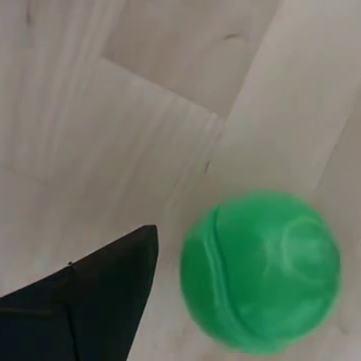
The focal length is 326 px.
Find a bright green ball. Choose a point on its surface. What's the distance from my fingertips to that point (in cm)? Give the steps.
Where the fingertips would meet: at (260, 238), depth ≈ 10.9 cm
Bright green ball: at (260, 270), depth ≈ 8.2 cm
Forward = object depth - fingertip depth = 8.2 - 10.9 = -2.7 cm
Right of the fingertips ≈ -0.3 cm
Down from the fingertips ≈ 0.4 cm
Distance = √(forward² + right² + down²) = √((-2.7)² + (-0.3)² + 0.4²) = 2.7 cm
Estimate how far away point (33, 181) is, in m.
0.104
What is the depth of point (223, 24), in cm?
11.6
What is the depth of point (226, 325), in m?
0.086
